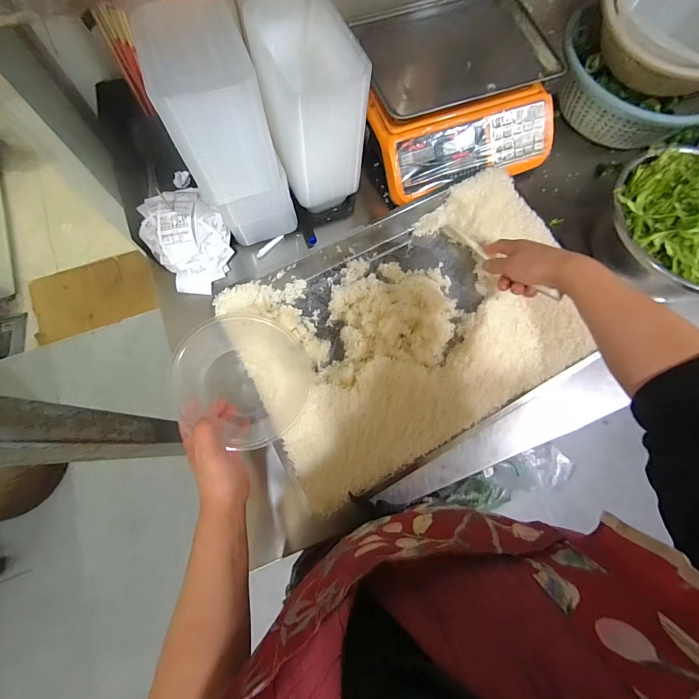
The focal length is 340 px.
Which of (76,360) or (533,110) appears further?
(76,360)

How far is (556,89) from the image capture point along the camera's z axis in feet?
2.406

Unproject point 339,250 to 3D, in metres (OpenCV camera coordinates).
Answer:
(-0.018, -0.176, 0.601)

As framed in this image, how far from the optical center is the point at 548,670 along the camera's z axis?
16.5 centimetres

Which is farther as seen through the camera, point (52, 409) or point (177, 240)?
point (177, 240)

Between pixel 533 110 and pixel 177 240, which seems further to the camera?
pixel 533 110

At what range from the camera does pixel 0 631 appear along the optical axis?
118.2 centimetres

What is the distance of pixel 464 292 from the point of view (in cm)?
62.4

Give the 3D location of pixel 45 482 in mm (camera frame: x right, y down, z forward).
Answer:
(-1142, 499, 1268)

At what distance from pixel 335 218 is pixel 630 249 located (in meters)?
0.498

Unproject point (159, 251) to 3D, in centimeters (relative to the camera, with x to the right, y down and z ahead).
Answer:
(-31.9, -16.5, 56.8)

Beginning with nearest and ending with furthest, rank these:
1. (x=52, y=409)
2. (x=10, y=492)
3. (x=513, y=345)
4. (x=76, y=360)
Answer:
(x=52, y=409) < (x=513, y=345) < (x=10, y=492) < (x=76, y=360)

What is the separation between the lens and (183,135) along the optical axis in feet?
1.338

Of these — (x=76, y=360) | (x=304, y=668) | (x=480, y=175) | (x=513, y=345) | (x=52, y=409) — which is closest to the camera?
(x=304, y=668)

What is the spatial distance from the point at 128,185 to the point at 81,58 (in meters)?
0.198

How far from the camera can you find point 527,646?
17.6 centimetres

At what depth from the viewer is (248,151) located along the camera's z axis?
453 millimetres

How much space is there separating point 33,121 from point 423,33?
2.530 feet

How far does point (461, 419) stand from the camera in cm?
50.7

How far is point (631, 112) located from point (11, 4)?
93.3 centimetres

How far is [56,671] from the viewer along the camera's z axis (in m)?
1.162

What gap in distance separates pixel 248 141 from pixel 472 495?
3.283ft

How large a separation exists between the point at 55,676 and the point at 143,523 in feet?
1.869
